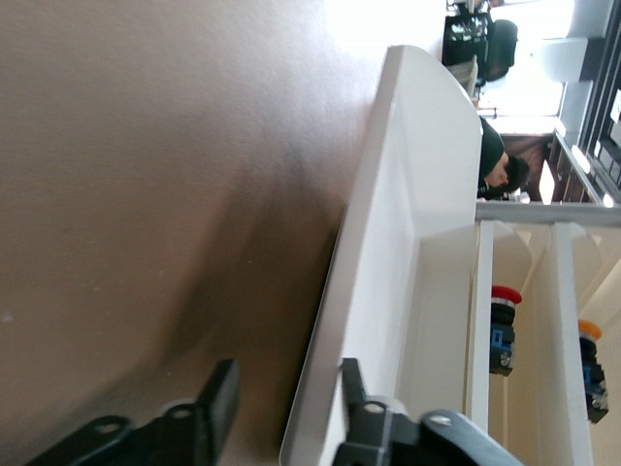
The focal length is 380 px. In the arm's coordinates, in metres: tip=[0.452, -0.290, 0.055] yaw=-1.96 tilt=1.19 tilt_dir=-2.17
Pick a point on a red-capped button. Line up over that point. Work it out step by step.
Red-capped button: at (505, 320)
Spot straight below the gripper: (177, 350)
Error right in the image ≈ 0.226 m
Error up in the image ≈ -0.067 m (measured parallel to the ground, though from here the point appears above the landing spot)
Image right, in the arm's axes = (cos(yaw), sin(yaw)) = (cos(-1.96), sin(-1.96)) = (-0.379, -0.925)
Image up, in the arm's axes = (-sin(yaw), cos(yaw)) = (0.925, -0.379)
Move = error right × image right + error up × image up = 0.226 × (-0.379, -0.925) + (-0.067) × (0.925, -0.379) = (-0.148, -0.184) m
Goal = tip + move = (0.452, -0.290) + (-0.148, -0.184) = (0.304, -0.474) m
Length of the move = √((-0.148)² + (-0.184)²) = 0.236 m
Already lined up (within 0.02 m)? 0.236 ≥ 0.02, so no
